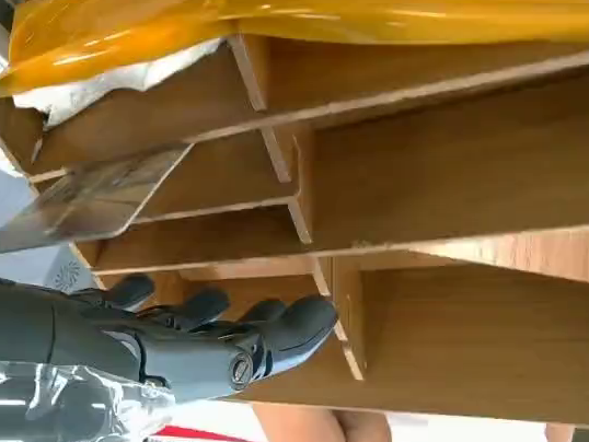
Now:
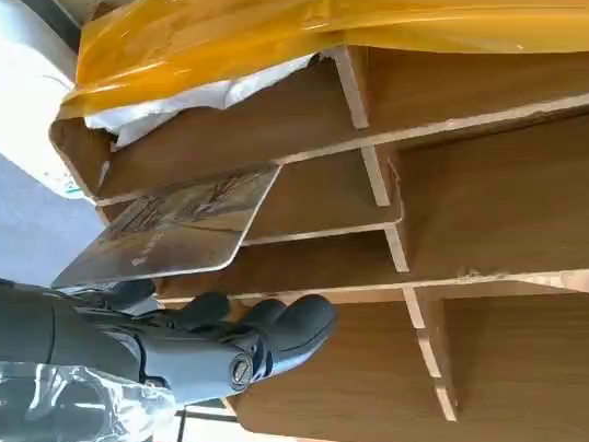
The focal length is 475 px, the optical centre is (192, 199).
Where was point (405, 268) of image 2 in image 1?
[309, 240]
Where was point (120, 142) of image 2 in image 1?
[52, 121]
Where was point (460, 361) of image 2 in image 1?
[372, 326]
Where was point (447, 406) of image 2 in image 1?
[354, 367]
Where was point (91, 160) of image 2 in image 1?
[23, 138]
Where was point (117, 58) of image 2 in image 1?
[44, 40]
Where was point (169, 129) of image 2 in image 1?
[96, 110]
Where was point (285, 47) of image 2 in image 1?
[188, 33]
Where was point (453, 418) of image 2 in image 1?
[361, 377]
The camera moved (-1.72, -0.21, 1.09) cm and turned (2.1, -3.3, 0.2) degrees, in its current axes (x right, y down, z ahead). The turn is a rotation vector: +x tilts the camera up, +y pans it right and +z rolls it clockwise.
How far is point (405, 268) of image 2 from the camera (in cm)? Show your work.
Match in image 1: (309, 240)
Lens distortion: small
Without the rotation = (309, 240) rotated by (-2.1, 3.3, -0.2) degrees = (339, 258)
Disparity in x = 339 - 405 = -66 px
Pixels from centre = 339 - 192 = 147 px
Depth = (focal length * move right - pixels from centre * move ahead) / disparity = (475 * (-1.72) - 147 * 1.09) / (-66) = (-817 - 160.23) / (-66) = -977.23 / (-66) = 14.8 cm
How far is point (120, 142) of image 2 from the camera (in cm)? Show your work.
Match in image 1: (52, 121)
Lens distortion: small
Without the rotation = (52, 121) rotated by (-2.1, 3.3, -0.2) degrees = (82, 140)
Disparity in x = 82 - 120 = -38 px
Pixels from centre = 82 - 192 = -110 px
Depth = (focal length * move right - pixels from centre * move ahead) / disparity = (475 * (-1.72) - (-110) * 1.09) / (-38) = (-817 - (-119.9)) / (-38) = -697.1 / (-38) = 18.3 cm
